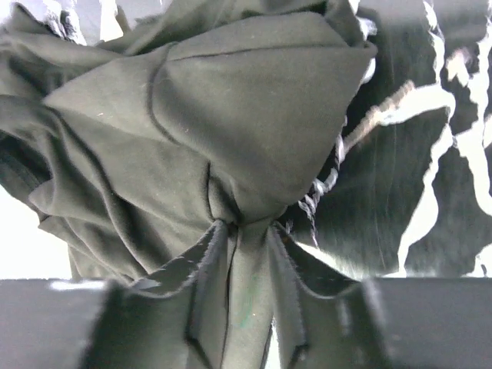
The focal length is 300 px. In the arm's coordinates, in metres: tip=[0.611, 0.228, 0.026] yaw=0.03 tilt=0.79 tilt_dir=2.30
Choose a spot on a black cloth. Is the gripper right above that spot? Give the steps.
Black cloth: pixel (215, 115)
Spot straight below the gripper: (245, 227)
Offset right in the picture ≈ -0.013 m
Offset up in the picture ≈ 0.054 m
Picture right, in the arm's axes = (cos(yaw), sin(yaw)) = (cos(0.03), sin(0.03)) = (1.000, 0.030)
Picture up, in the arm's axes = (-sin(yaw), cos(yaw)) = (-0.030, 1.000)
Move = offset right * picture right + offset up * picture up = -0.013 * (1.000, 0.030) + 0.054 * (-0.030, 1.000) = (-0.015, 0.054) m
New position = tip + move = (0.611, 0.228) + (-0.015, 0.054) = (0.596, 0.282) m
Length of the move = sqrt((-0.015)^2 + 0.054^2) = 0.056 m
Lined up (within 0.02 m)? 0.056 >= 0.02, so no
